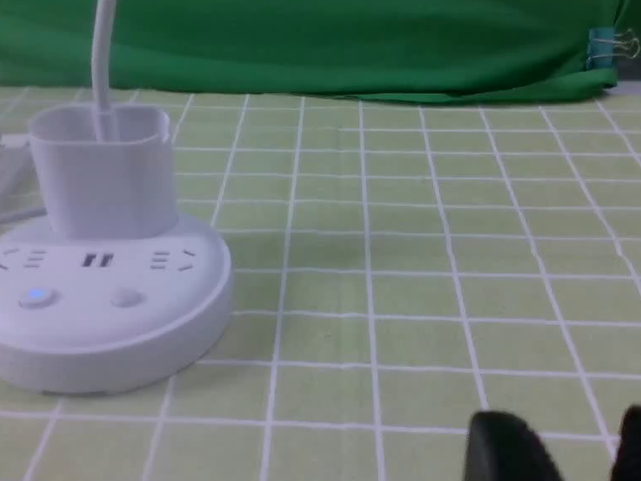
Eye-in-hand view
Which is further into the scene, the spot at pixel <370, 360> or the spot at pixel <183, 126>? the spot at pixel <183, 126>
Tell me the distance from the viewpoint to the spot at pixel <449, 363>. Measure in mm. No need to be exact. Looks like 372 millimeters.
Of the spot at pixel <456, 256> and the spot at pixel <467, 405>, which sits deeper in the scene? The spot at pixel <456, 256>, by depth.
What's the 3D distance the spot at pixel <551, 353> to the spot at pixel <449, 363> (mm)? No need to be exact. Around 52 millimeters, point to point.
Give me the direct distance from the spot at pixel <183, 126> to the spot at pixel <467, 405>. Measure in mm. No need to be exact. Approximately 361 millimeters.
